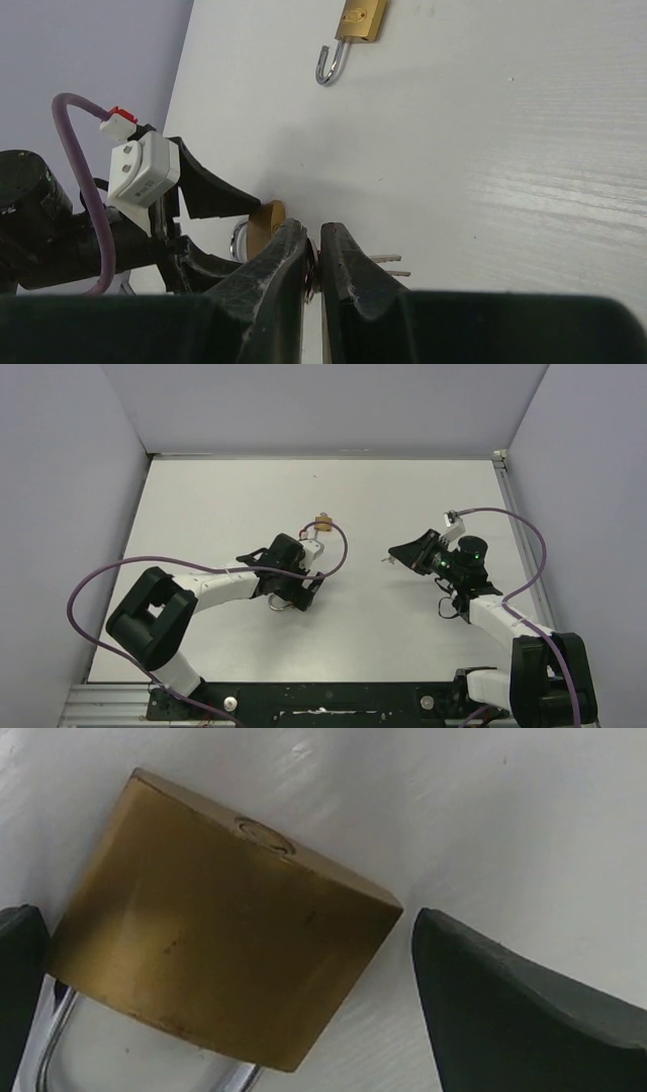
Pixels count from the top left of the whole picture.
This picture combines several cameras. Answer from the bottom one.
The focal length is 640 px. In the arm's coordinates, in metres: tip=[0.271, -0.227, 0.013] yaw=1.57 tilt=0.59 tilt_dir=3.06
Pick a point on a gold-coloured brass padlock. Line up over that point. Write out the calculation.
Gold-coloured brass padlock: pixel (224, 940)
Where the gripper would land: (226, 917)
Offset right in the picture ≈ -0.001 m
Offset up in the picture ≈ 0.001 m
Picture right, in the arm's axes = (cos(yaw), sin(yaw)) = (cos(1.57), sin(1.57)) = (0.001, 1.000)
Picture up, in the arm's axes = (-sin(yaw), cos(yaw)) = (-1.000, 0.001)
Move = offset right × picture right + offset up × picture up = -0.001 × (0.001, 1.000) + 0.001 × (-1.000, 0.001) = (-0.001, -0.001) m
Goal = tip + move = (0.271, -0.227) + (-0.001, -0.001) = (0.270, -0.228) m
Length of the move = √((-0.001)² + (-0.001)²) = 0.001 m
Lined up before the move (within 0.02 m)? 0.001 < 0.02, so yes
